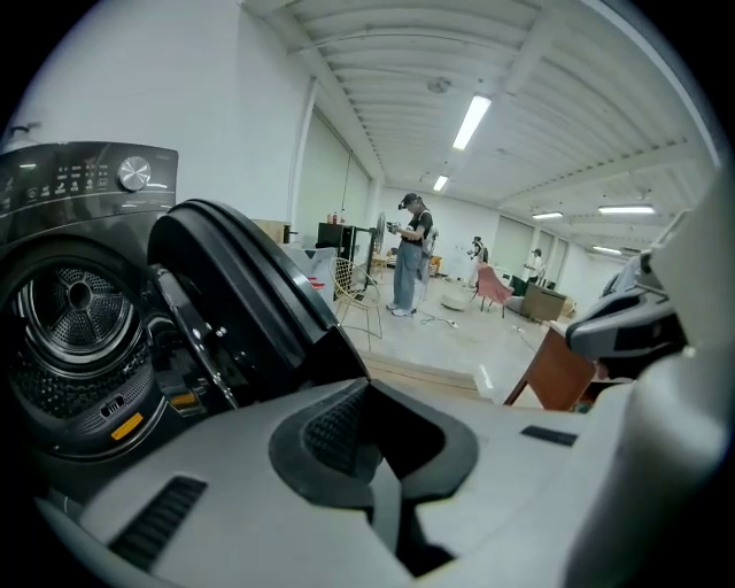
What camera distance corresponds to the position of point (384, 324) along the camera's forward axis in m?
2.104

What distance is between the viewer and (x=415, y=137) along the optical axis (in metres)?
2.507

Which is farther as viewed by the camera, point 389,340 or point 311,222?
point 311,222

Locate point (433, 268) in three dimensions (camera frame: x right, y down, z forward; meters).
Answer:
(2.208, -0.852, 5.511)

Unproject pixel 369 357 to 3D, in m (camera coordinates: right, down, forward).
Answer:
(0.017, 0.505, 1.314)

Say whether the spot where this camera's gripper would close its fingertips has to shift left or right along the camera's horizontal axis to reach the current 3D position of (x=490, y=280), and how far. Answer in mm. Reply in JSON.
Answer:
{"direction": "right", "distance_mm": 2517}

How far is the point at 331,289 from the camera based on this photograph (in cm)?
179.1

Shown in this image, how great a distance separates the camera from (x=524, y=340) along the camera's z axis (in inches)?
86.40

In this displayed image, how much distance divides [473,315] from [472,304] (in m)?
0.695

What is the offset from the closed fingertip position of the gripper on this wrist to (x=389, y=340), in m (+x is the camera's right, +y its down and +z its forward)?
(0.235, 0.447, 1.690)

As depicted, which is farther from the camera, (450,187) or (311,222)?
(450,187)

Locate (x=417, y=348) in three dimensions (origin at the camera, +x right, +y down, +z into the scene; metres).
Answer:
(0.529, 0.578, 1.736)

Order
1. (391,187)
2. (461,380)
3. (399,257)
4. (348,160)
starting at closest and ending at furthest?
(461,380) < (399,257) < (348,160) < (391,187)

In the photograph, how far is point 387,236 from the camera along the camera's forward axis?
5.701 meters

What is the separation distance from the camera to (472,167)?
118.16 inches

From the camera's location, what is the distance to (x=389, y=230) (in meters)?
2.059

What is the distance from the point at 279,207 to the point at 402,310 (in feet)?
6.423

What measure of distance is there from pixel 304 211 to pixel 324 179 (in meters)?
0.734

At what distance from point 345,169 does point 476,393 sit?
3.881 m

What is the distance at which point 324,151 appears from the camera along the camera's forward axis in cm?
211.7

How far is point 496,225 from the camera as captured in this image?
481.6cm

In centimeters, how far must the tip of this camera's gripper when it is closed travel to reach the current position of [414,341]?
188.3

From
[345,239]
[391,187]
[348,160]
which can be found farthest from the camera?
[391,187]

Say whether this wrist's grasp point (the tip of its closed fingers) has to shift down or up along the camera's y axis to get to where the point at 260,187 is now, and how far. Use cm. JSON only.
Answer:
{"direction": "up", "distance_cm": 95.6}

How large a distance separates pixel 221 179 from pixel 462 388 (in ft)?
7.421

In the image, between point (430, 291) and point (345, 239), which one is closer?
point (345, 239)

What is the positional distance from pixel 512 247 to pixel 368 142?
551.6 cm
